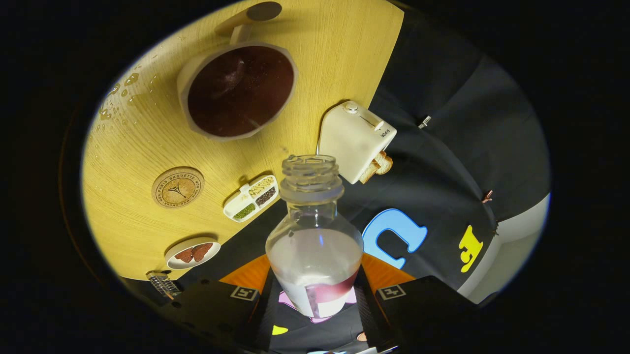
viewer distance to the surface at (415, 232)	62.7 centimeters
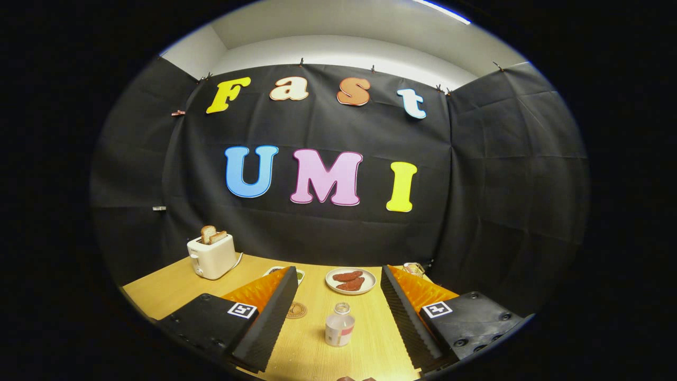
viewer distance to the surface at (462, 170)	86.3 centimeters
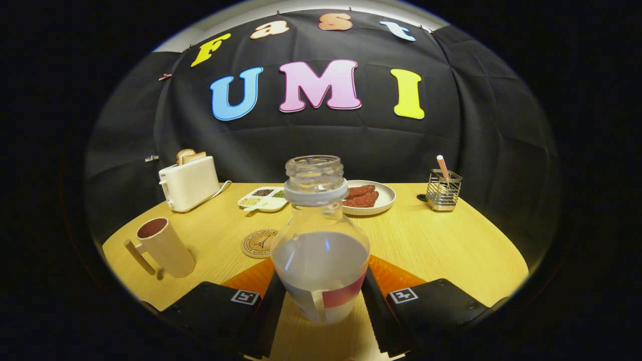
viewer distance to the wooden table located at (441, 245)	22.9 centimeters
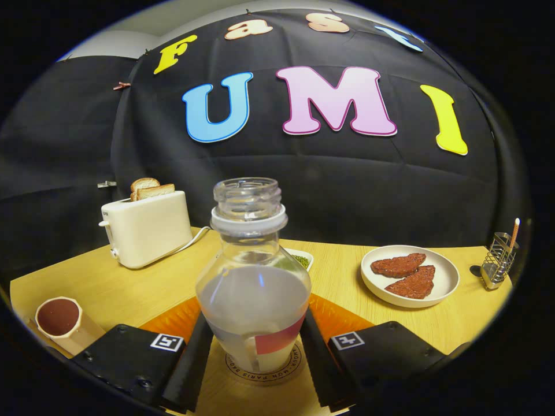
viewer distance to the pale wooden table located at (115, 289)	23.4 centimeters
